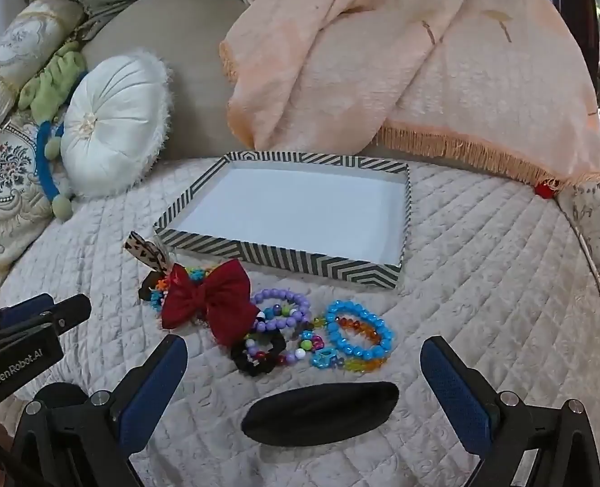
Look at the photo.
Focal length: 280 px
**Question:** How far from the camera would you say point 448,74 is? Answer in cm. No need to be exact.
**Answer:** 37

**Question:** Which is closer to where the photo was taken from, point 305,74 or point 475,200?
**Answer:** point 475,200

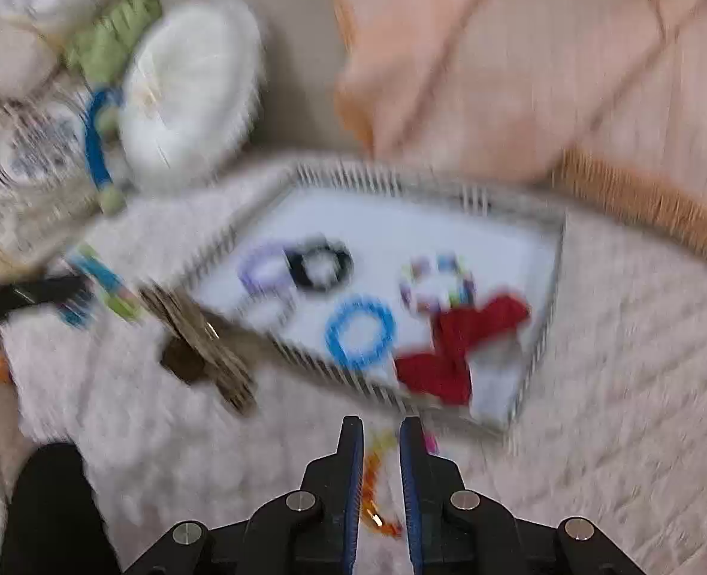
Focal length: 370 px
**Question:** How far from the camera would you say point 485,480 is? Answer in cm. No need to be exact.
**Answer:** 20

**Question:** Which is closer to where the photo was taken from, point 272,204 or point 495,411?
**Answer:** point 495,411

